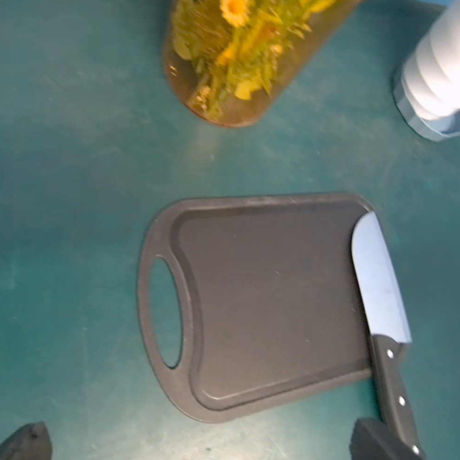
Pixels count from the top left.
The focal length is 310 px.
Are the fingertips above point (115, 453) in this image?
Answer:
Yes.
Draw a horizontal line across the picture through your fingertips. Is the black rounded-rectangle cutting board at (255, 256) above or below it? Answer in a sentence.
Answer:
In the picture, the black rounded-rectangle cutting board at (255, 256) is above the fingertips.
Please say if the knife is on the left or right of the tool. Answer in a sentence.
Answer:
Relative to the gripper, the knife is on the right.
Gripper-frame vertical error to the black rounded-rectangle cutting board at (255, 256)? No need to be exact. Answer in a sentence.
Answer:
The up/down offset of the black rounded-rectangle cutting board at (255, 256) from the tool axis, in the tool frame, is 3 inches down.
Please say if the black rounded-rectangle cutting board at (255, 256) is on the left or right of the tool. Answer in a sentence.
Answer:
Relative to the gripper, the black rounded-rectangle cutting board is on the right.
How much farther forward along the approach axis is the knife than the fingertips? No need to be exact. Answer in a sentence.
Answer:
Only counting the approach direction, the knife is forward of the fingertip plane by 10 inches.
